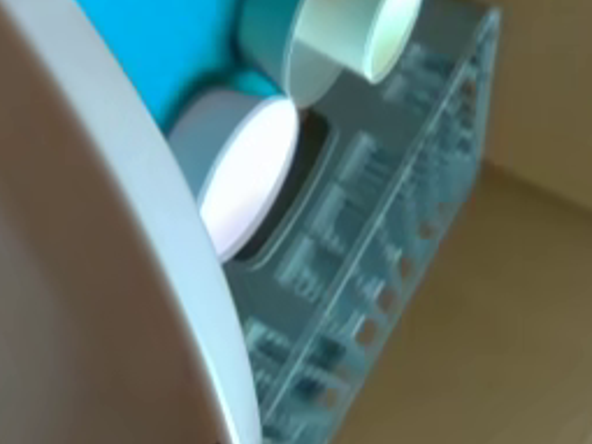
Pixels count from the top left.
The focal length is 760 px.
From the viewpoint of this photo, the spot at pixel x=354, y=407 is 1.194 meters away.
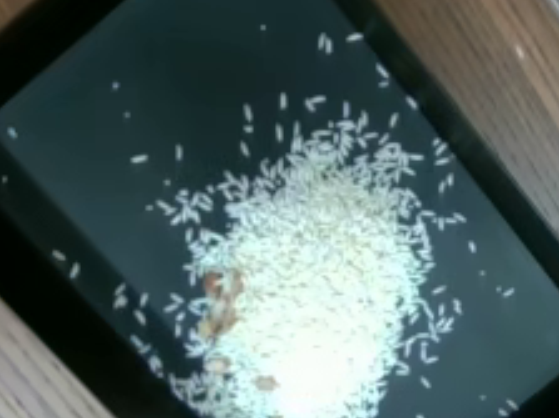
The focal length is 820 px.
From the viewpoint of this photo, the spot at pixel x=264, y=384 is 0.377 meters away.
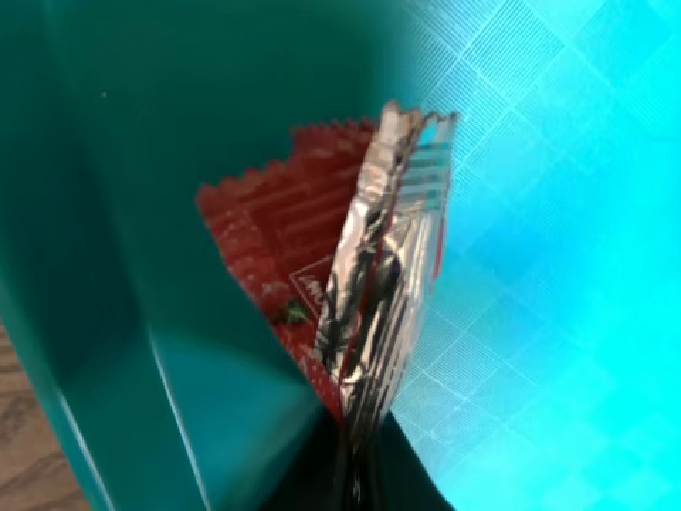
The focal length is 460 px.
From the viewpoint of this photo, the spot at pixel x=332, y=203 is 0.075 meters away.
